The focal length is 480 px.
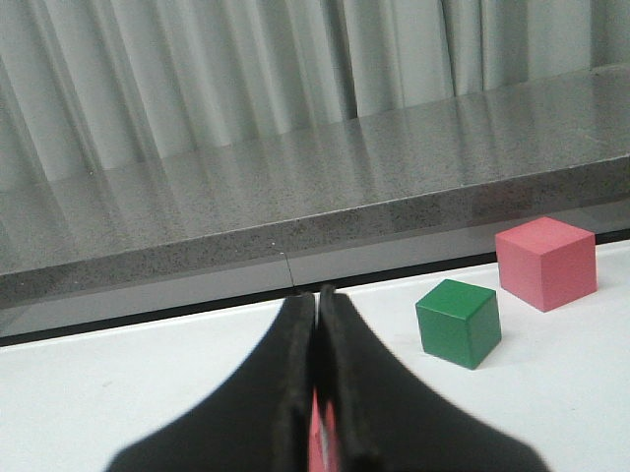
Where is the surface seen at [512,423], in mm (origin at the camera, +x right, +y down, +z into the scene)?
(138, 147, 342)

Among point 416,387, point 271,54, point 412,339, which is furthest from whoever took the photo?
point 271,54

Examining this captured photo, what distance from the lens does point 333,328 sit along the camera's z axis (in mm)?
99

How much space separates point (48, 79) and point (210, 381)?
40.28 inches

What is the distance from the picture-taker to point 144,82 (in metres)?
1.127

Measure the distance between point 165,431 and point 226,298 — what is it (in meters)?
0.552

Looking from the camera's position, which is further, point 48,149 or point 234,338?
point 48,149

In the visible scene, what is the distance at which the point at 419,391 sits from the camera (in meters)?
0.074

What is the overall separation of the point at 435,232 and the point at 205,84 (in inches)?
30.32

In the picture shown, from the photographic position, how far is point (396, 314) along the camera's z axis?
1.635ft

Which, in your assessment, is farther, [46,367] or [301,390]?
[46,367]

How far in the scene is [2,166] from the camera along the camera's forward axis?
121.6 centimetres

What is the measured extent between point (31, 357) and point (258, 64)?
0.781 m

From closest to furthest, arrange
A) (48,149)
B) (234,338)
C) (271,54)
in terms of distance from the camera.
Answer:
(234,338) < (271,54) < (48,149)

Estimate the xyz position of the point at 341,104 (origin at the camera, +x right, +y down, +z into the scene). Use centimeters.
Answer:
(5.9, -25.7, 113.4)

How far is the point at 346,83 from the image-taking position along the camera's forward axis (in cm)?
114.5

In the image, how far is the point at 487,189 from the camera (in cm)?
51.6

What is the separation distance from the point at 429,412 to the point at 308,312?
46 mm

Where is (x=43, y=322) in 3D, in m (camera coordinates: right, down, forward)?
(-0.345, 0.137, 0.617)

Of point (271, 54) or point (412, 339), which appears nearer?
point (412, 339)

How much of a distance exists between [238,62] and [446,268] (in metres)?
0.794

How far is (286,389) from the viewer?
0.075 metres

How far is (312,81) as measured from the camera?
3.748ft
